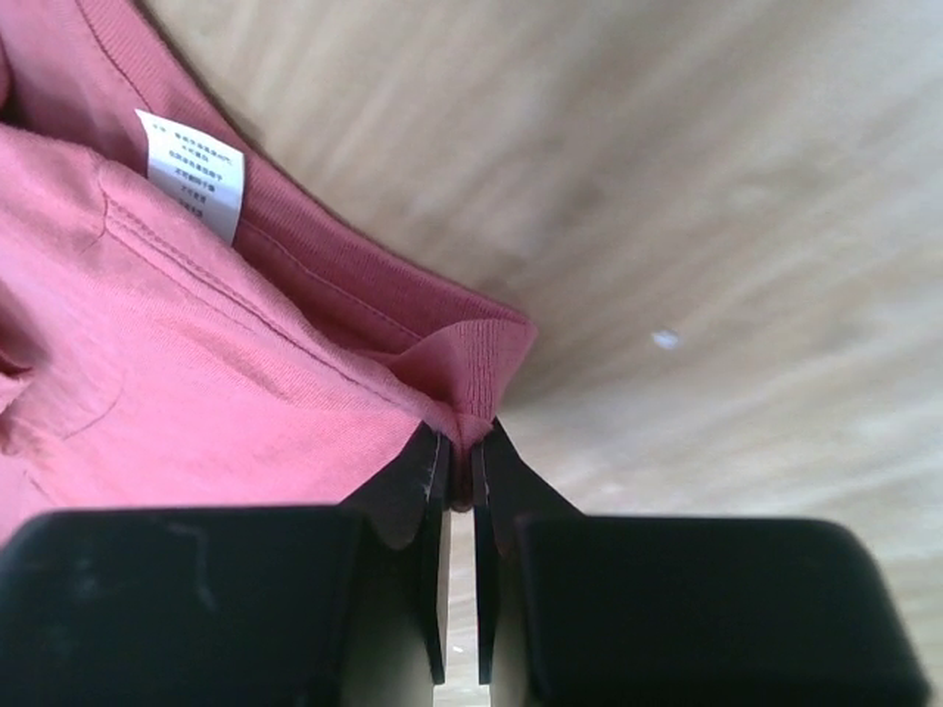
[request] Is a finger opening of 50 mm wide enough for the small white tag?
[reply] yes
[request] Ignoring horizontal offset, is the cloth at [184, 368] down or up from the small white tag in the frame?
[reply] down
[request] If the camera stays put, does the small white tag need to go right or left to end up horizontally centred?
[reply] right
